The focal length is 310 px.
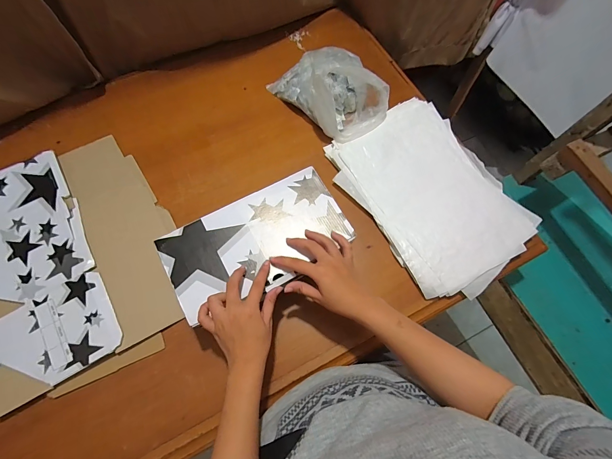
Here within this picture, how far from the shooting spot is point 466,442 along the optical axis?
0.682 ft

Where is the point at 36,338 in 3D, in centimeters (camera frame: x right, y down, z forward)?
(-43.3, 17.5, 49.1)

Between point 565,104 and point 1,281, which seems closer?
point 1,281

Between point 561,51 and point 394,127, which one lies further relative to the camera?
point 561,51

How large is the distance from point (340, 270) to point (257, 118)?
0.434 metres

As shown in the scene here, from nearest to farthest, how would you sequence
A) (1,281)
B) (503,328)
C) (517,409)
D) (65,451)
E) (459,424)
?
(459,424) → (517,409) → (65,451) → (1,281) → (503,328)

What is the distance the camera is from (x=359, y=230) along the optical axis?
0.593m

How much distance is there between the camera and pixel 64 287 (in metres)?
0.517

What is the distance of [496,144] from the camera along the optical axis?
1.642 meters

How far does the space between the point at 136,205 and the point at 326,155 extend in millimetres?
393

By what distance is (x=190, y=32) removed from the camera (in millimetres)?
696

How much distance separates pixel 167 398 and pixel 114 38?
713 millimetres

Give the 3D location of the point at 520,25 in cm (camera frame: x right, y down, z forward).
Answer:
(53.2, -50.7, 75.9)

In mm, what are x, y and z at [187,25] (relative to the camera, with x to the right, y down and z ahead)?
(-265, -454, 680)

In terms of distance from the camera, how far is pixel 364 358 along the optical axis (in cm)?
51.8

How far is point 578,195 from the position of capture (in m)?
0.794

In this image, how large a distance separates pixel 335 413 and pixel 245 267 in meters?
0.231

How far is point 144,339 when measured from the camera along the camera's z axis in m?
0.516

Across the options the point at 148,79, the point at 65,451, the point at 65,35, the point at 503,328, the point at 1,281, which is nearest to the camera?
the point at 65,451

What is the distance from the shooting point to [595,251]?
0.759 metres

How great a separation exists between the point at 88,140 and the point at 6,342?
0.403 m

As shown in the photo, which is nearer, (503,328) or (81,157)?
(81,157)

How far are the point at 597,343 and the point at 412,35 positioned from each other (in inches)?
35.95
